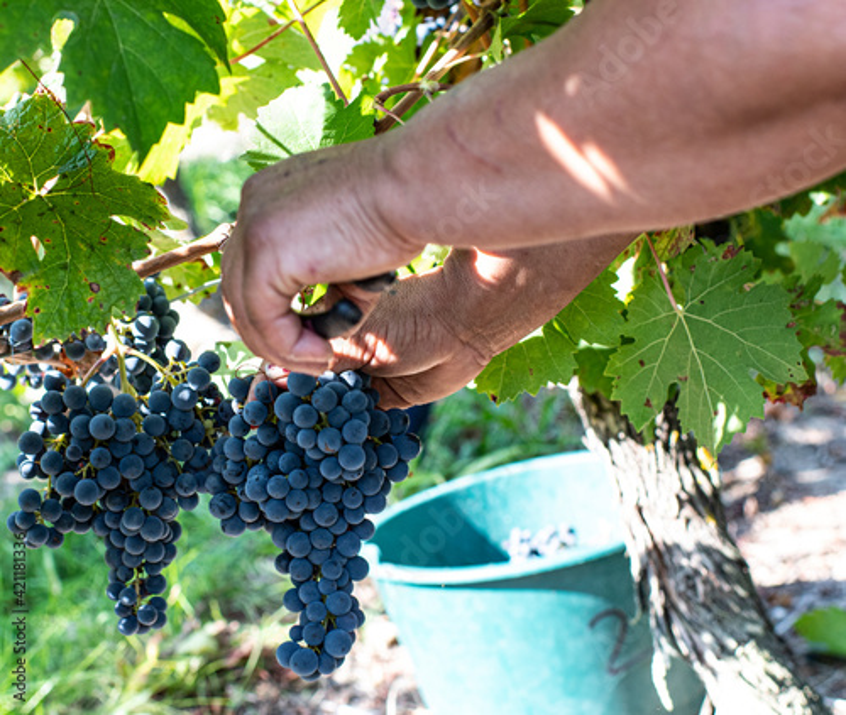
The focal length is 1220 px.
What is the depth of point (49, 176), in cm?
79.3
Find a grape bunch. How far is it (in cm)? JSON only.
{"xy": [310, 497], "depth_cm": 73.5}
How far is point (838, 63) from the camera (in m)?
0.522
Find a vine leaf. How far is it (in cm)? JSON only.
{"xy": [706, 345], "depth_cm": 90.3}
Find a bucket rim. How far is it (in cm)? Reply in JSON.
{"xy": [484, 568], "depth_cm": 116.6}
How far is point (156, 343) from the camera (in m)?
0.890
